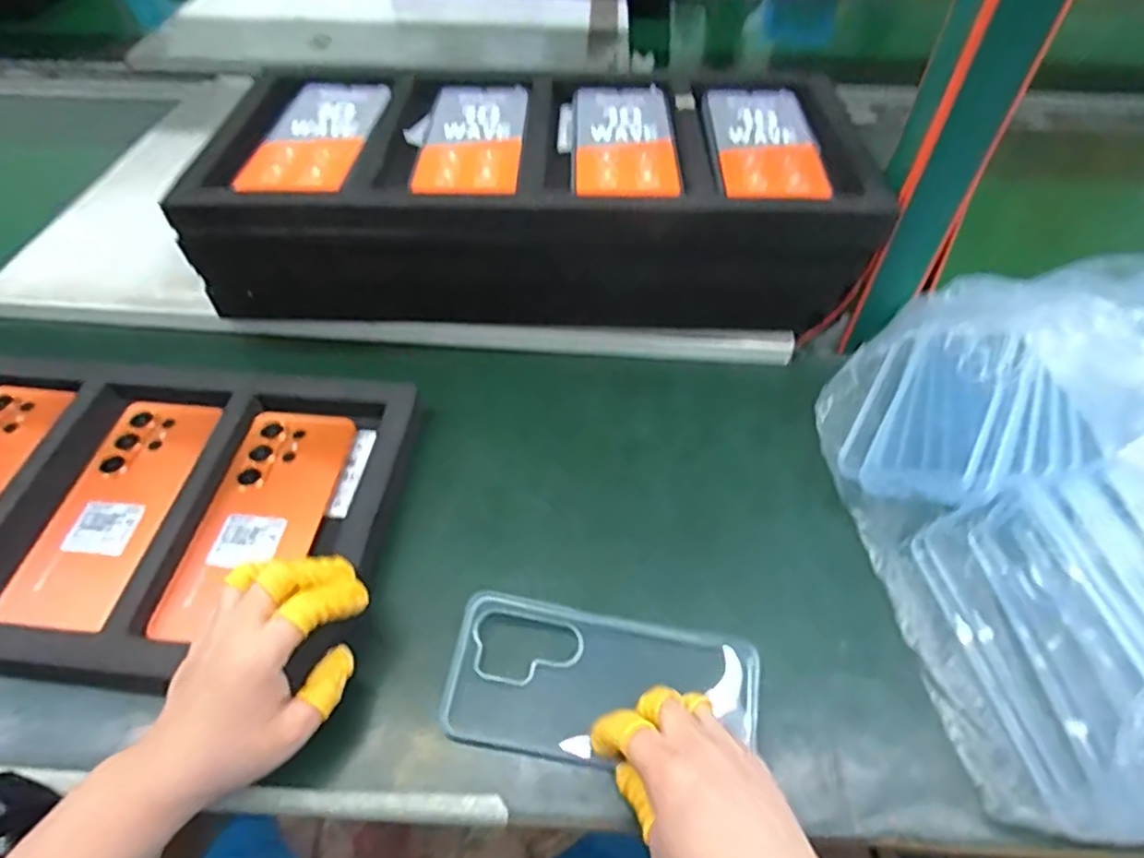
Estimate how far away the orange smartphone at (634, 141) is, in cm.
50.5
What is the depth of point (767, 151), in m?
0.50
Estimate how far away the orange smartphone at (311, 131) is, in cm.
51.1
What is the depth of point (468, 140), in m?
0.50
